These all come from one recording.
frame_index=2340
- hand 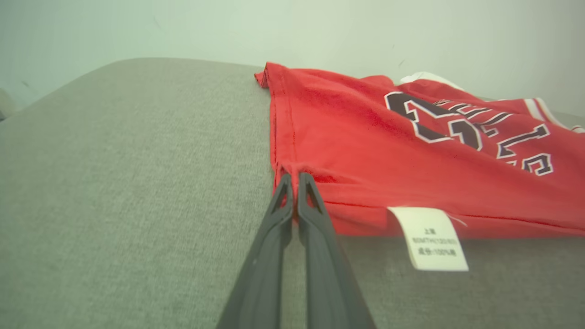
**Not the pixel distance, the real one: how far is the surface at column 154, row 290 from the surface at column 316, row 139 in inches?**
6.7 inches

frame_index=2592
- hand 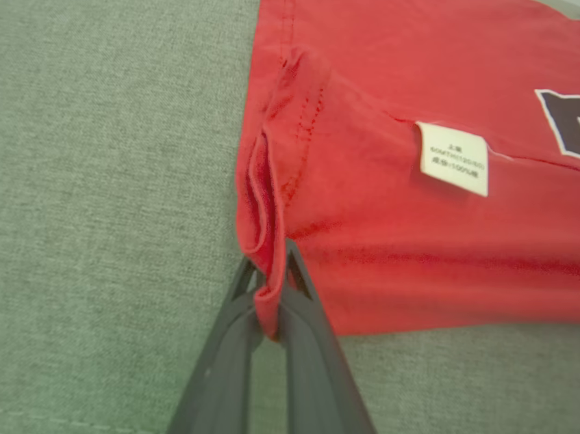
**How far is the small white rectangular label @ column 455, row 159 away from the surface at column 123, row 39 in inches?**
5.8 inches

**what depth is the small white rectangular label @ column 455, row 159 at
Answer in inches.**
5.3 inches

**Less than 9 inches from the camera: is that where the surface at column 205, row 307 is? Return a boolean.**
true

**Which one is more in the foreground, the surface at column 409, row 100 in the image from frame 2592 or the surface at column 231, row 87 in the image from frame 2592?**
the surface at column 231, row 87 in the image from frame 2592

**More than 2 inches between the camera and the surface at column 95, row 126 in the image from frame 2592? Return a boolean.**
true

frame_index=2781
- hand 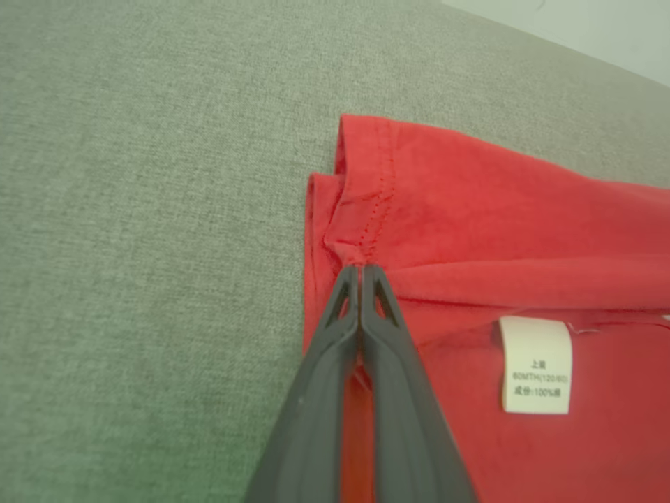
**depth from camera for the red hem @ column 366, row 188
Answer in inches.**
4.7 inches

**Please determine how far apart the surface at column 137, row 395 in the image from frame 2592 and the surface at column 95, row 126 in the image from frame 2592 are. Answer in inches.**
3.7 inches

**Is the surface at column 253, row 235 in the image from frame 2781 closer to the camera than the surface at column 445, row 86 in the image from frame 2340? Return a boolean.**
true

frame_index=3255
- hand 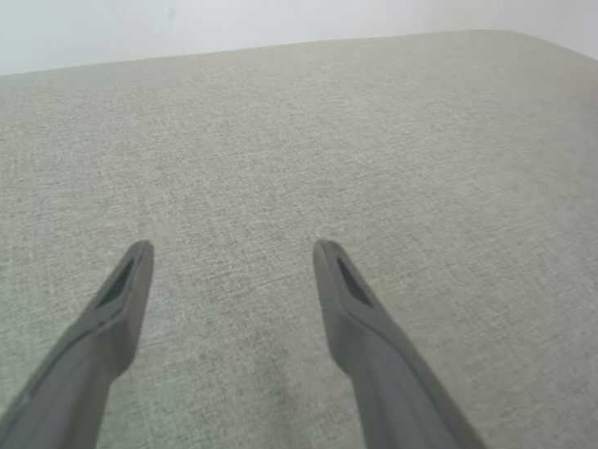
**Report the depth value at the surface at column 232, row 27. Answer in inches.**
22.0 inches

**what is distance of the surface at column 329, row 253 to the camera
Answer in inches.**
4.0 inches

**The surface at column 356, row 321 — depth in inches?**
3.2 inches

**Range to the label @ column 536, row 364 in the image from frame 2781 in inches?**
4.4 inches

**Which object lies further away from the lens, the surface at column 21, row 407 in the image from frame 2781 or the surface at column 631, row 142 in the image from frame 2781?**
the surface at column 631, row 142 in the image from frame 2781

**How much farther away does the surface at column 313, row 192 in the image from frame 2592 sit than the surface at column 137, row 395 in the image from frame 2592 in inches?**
1.5 inches

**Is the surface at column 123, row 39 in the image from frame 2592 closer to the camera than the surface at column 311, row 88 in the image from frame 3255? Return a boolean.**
true

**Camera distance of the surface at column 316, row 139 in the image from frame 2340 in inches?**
8.5 inches

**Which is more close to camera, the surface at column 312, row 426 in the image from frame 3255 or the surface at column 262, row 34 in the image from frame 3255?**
the surface at column 312, row 426 in the image from frame 3255

